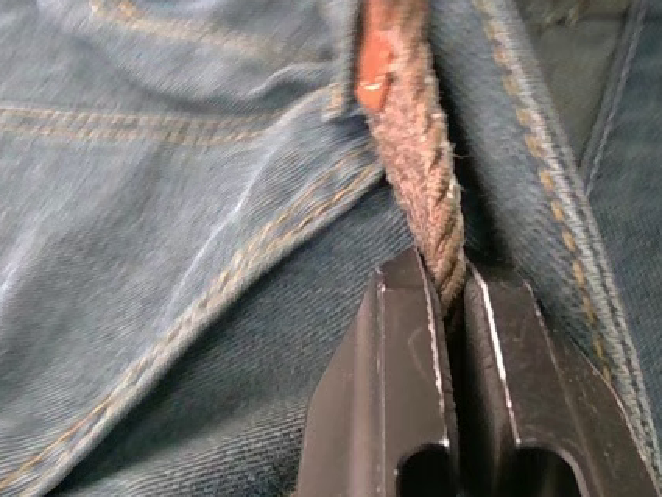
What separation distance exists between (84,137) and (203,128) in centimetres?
3.7

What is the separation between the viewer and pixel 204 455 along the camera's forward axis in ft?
0.336

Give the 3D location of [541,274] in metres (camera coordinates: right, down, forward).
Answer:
(0.028, 0.004, 0.080)

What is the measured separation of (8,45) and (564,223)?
7.74 inches

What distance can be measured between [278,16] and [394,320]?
13.1cm

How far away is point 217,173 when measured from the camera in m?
0.155

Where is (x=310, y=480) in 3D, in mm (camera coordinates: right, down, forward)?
(-2, 23, 62)

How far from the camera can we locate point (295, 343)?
0.111 meters

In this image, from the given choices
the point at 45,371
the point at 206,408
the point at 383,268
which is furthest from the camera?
the point at 45,371

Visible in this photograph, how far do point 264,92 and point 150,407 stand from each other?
0.085 meters

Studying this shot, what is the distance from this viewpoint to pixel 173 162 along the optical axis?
164mm

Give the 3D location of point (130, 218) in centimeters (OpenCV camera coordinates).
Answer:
(-4.9, -0.7, 15.6)

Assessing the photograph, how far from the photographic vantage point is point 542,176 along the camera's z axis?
0.266 feet

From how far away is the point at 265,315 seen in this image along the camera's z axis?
116 millimetres

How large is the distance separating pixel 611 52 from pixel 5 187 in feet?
0.535

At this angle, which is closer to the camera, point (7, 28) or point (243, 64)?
point (243, 64)

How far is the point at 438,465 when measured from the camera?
6.0cm

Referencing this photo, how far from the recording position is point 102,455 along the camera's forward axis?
0.114 metres

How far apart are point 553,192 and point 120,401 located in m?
0.085

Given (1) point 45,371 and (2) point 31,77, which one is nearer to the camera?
(1) point 45,371

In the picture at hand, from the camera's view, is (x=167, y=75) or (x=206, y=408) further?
(x=167, y=75)

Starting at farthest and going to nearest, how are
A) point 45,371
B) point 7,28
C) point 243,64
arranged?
point 7,28, point 243,64, point 45,371

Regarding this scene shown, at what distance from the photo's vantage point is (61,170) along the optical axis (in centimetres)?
17.4
